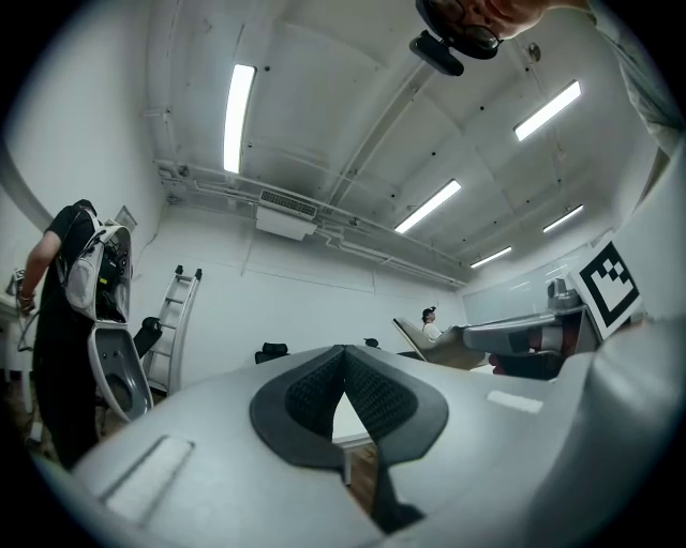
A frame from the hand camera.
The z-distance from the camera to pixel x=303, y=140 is 2.75 meters.
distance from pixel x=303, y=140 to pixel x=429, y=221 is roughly 4.59 meters
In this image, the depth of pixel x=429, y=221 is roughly 5.16 meters.
